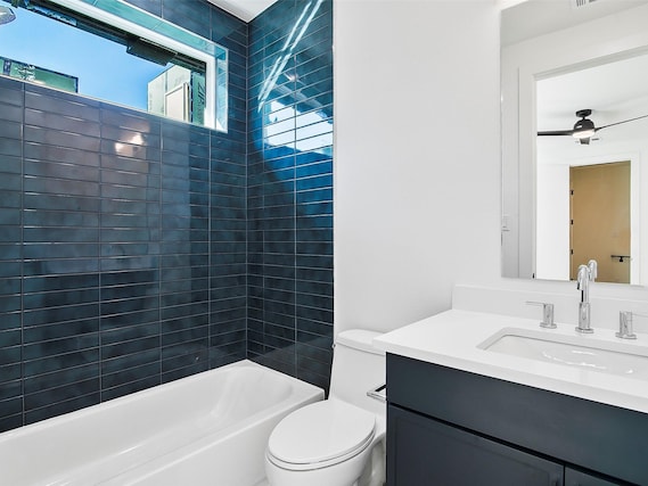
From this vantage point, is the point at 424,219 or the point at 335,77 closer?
the point at 424,219

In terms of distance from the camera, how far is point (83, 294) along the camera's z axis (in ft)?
6.03

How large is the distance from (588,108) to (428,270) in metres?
0.84

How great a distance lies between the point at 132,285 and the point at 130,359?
1.29 feet

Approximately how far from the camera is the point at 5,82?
162 centimetres

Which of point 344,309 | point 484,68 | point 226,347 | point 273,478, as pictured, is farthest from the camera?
point 226,347

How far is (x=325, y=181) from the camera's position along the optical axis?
2026 mm

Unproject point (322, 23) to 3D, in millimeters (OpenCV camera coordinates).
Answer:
(-4, -1218, 2037)

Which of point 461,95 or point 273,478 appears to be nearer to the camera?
point 273,478

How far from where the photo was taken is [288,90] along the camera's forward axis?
87.9 inches

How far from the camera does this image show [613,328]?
118 centimetres

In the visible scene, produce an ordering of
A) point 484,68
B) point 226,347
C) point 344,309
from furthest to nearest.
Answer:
point 226,347 → point 344,309 → point 484,68

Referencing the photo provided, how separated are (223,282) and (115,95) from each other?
122cm

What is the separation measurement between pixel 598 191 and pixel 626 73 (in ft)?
1.30

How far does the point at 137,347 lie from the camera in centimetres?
202

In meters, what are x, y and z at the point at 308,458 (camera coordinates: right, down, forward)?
(-0.05, 0.71, 1.22)

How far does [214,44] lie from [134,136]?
0.85 metres

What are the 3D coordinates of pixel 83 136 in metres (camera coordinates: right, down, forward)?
(-1.16, -0.52, 1.83)

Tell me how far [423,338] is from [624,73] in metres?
1.12

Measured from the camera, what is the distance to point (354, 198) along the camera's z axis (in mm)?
1909

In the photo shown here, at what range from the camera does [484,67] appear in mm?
1462

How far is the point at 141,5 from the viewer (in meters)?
2.05
